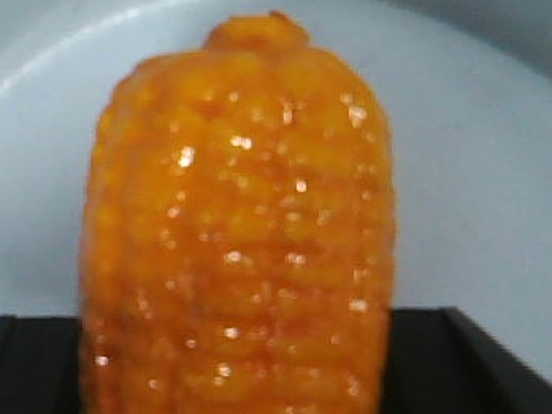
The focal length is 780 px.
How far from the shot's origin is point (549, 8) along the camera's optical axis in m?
0.133

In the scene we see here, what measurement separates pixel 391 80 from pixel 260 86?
0.048 meters

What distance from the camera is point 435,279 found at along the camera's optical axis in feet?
0.453

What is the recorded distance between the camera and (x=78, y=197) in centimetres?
14.3

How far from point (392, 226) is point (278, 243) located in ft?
0.065

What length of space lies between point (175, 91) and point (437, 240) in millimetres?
61

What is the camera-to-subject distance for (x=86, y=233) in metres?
0.100

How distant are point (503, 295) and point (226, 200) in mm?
64

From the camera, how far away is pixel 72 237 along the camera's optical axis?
143 millimetres

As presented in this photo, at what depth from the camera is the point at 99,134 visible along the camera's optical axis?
0.103 metres

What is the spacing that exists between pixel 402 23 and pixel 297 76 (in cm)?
4.7

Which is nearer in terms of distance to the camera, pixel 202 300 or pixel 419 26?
pixel 202 300

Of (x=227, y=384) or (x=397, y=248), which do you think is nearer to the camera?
(x=227, y=384)

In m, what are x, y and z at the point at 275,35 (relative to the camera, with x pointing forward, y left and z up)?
(0.107, 0.000, 0.024)

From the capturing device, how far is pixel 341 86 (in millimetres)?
101

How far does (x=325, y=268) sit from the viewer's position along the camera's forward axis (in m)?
0.096

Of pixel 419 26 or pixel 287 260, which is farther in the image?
pixel 419 26

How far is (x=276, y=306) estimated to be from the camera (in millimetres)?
93

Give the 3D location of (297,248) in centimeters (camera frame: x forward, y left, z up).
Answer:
(9.4, -0.3, -0.5)

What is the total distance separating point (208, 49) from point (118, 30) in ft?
0.139

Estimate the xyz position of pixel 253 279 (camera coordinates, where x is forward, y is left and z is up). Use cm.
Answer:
(9.3, 0.3, -0.9)
